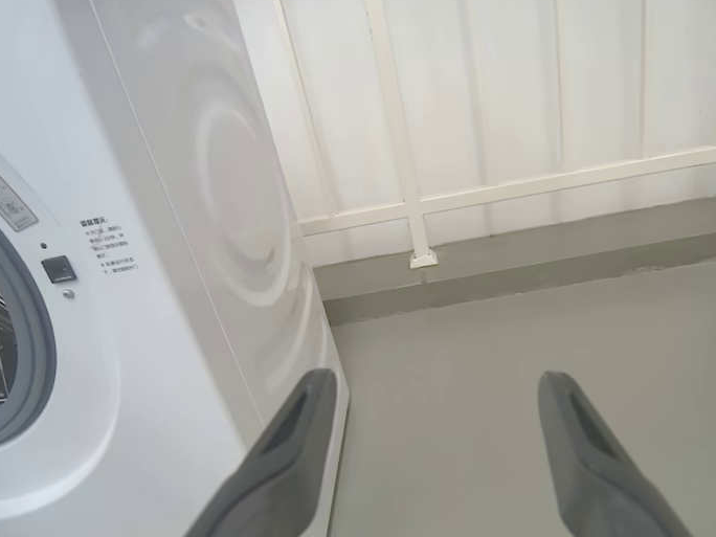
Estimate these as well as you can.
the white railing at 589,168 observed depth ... 126.8 cm
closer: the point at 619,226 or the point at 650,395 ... the point at 650,395
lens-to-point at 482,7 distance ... 123.2 cm
